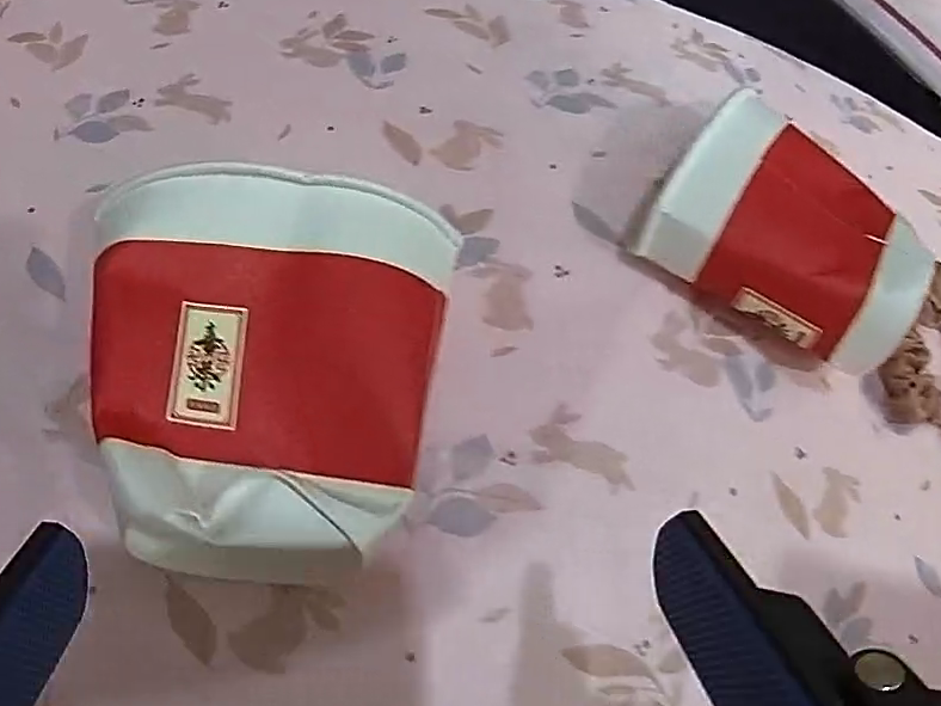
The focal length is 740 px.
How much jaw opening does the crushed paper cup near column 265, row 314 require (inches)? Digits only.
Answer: 2.8
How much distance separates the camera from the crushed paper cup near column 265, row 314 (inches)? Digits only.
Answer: 6.1
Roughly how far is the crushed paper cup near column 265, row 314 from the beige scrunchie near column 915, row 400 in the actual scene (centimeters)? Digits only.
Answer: 20.9
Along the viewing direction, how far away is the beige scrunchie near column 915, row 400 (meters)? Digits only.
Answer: 0.192
